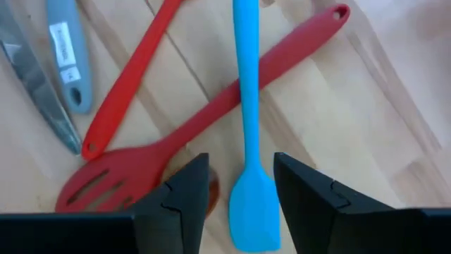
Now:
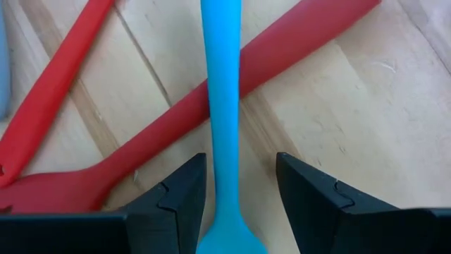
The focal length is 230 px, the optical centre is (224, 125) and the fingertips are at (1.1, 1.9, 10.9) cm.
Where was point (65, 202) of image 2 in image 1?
[137, 170]
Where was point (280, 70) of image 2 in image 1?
[279, 74]
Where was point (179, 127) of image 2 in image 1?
[217, 112]
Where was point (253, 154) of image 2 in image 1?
[264, 128]
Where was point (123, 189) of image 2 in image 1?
[178, 157]
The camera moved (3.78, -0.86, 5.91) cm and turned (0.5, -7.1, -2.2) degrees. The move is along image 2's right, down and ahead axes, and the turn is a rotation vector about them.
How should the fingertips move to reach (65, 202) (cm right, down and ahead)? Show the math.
Match in image 1: (137, 170)
Lens distortion: small
Without the rotation = (137, 170) rotated by (-0.5, 7.1, 2.2) degrees = (167, 168)
Shift in x = 167 − 65 = 102 px
Pixels from centre = 167 − 224 = -57 px
Depth = (focal length × move right − pixels from centre × move ahead) / shift = (230 × 3.78 − (-57) × 5.91) / 102 = (869.4 − (-336.87)) / 102 = 1206.27 / 102 = 11.8 cm
Right of the camera = (x − centre x) × depth / focal length = (65 − 224) × 11.8 / 230 = -8.2 cm
Down from the camera = (y − centre y) × depth / focal length = (202 − 125) × 11.8 / 230 = 4.0 cm
From the fingertips = (right, down, depth) − fingertips = (-8.2, 4.0, 11.8) − (1.1, 1.9, 10.9) = (-9.3, 2.1, 0.9) cm
Between the fingers? no
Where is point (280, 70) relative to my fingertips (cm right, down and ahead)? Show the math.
Match in image 1: (279, 74)
Lens distortion: small
Without the rotation = (279, 74) rotated by (-0.5, 7.1, 2.2) degrees = (312, 77)
Shift in x = 312 − 280 = 32 px
Pixels from centre = 312 − 224 = 88 px
Depth = (focal length × move right − pixels from centre × move ahead) / shift = (230 × 3.78 − 88 × 5.91) / 32 = (869.4 − 520.08) / 32 = 349.32 / 32 = 10.9 cm
Right of the camera = (x − centre x) × depth / focal length = (280 − 224) × 10.9 / 230 = 2.7 cm
Down from the camera = (y − centre y) × depth / focal length = (70 − 125) × 10.9 / 230 = -2.6 cm
From the fingertips = (right, down, depth) − fingertips = (2.7, -2.6, 10.9) − (1.1, 1.9, 10.9) = (1.6, -4.5, 0.0) cm
Between the fingers? no
